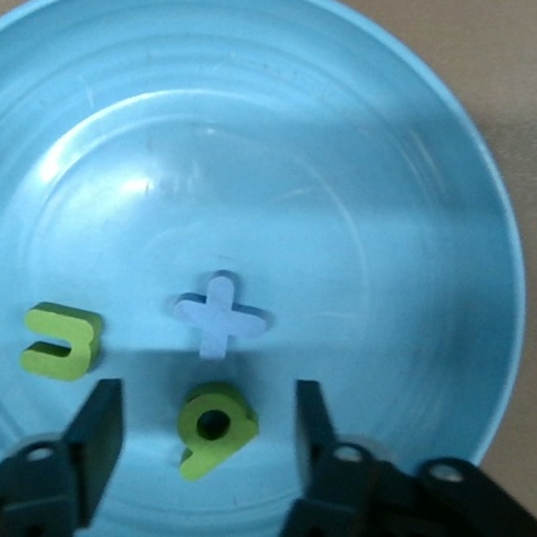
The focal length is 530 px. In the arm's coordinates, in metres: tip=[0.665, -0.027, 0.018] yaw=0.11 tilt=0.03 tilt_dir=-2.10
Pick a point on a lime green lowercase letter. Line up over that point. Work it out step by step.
Lime green lowercase letter: pixel (216, 430)
Going straight down, the gripper lands at: (209, 409)
Error right in the image ≈ 0.002 m
Error up in the image ≈ -0.009 m
Image right, in the arm's axes = (cos(yaw), sin(yaw)) = (cos(0.11), sin(0.11)) = (0.994, 0.110)
Image up, in the arm's axes = (-sin(yaw), cos(yaw)) = (-0.110, 0.994)
Move = error right · image right + error up · image up = 0.002 · (0.994, 0.110) + (-0.009) · (-0.110, 0.994) = (0.003, -0.009) m
New position = tip + move = (0.665, -0.027) + (0.003, -0.009) = (0.668, -0.036) m
Distance to move = √(0.003² + (-0.009)²) = 0.009 m
Lined up before the move (within 0.02 m)? 0.009 < 0.02, so yes
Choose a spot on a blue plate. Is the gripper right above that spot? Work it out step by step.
Blue plate: pixel (196, 72)
Going straight down, the gripper lands at: (209, 409)
Error right in the image ≈ -0.001 m
Error up in the image ≈ 0.109 m
Image right, in the arm's axes = (cos(yaw), sin(yaw)) = (cos(0.11), sin(0.11)) = (0.994, 0.110)
Image up, in the arm's axes = (-sin(yaw), cos(yaw)) = (-0.110, 0.994)
Move = error right · image right + error up · image up = -0.001 · (0.994, 0.110) + 0.109 · (-0.110, 0.994) = (-0.013, 0.108) m
New position = tip + move = (0.665, -0.027) + (-0.013, 0.108) = (0.652, 0.081) m
Distance to move = √((-0.013)² + 0.108²) = 0.109 m
Lined up (within 0.02 m)? 0.109 ≥ 0.02, so no
